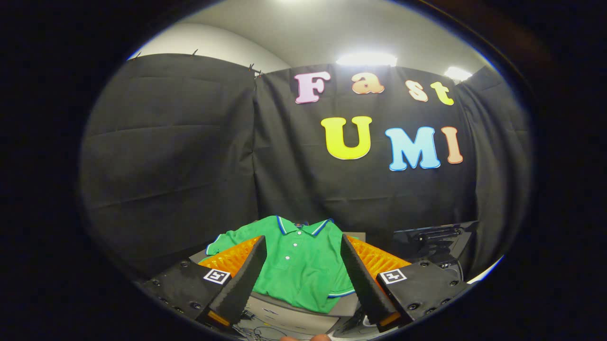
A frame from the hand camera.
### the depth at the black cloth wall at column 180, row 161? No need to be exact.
Its depth is about 22 inches.

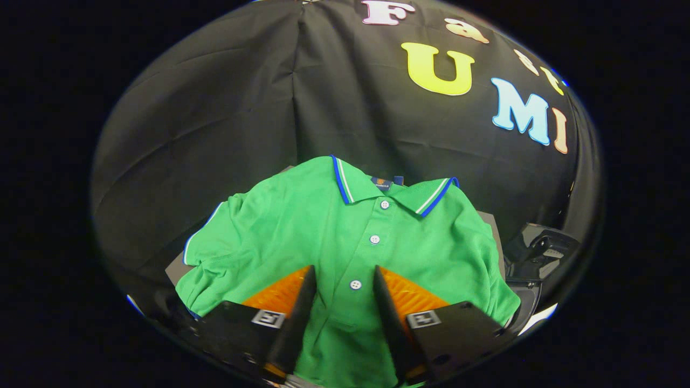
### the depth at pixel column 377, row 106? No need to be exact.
Its depth is about 24 inches.

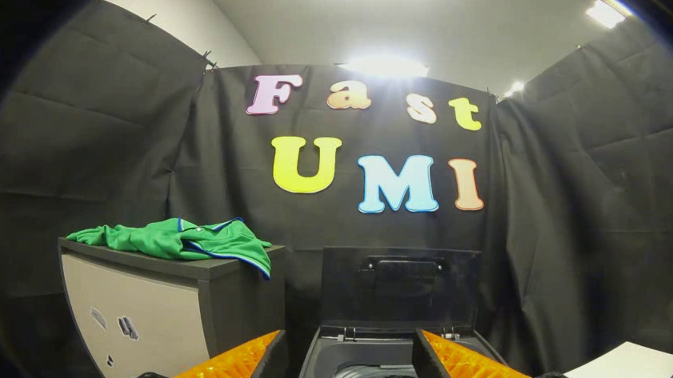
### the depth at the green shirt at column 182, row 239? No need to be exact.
Its depth is about 11 inches.

